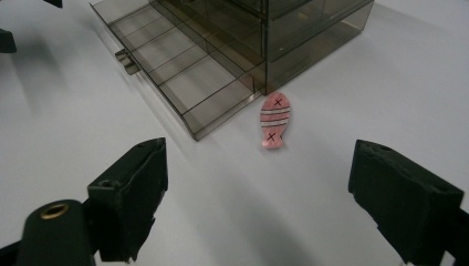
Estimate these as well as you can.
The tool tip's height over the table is 2.4 inches.
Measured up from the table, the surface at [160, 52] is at 0.0 inches.
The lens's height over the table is 6.3 inches.
